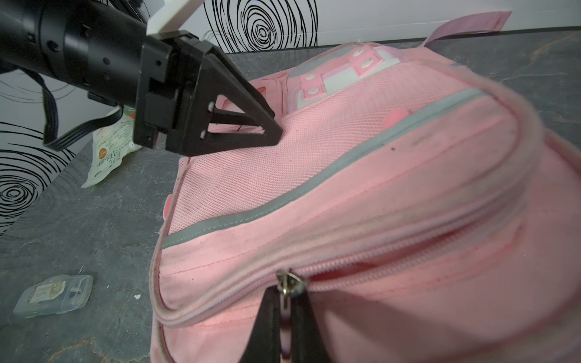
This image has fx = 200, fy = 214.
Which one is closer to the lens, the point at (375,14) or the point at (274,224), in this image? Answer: The point at (274,224)
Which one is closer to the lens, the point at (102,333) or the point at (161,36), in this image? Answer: The point at (161,36)
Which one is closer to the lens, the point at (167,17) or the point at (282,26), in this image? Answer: The point at (167,17)
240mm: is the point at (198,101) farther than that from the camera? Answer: No
